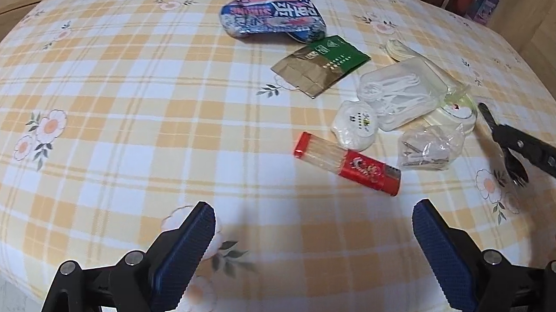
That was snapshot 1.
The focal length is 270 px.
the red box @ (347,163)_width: 2.1 centimeters.
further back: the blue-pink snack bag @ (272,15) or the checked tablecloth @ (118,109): The blue-pink snack bag.
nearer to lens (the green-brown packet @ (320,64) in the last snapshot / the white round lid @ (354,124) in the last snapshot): The white round lid.
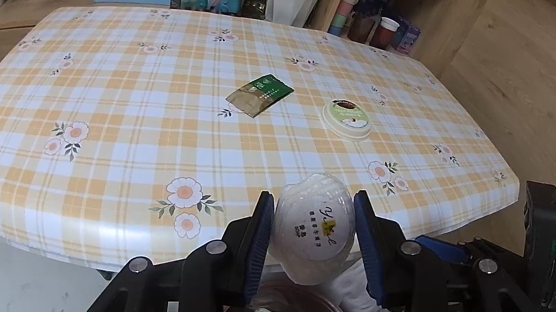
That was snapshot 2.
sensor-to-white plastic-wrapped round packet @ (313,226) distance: 11.2 centimeters.
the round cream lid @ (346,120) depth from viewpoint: 41.5 centimeters.
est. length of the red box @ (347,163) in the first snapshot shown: 8.4 centimeters.
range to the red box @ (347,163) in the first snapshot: 19.3 centimeters.
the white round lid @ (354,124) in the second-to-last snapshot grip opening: 3.8 centimeters.
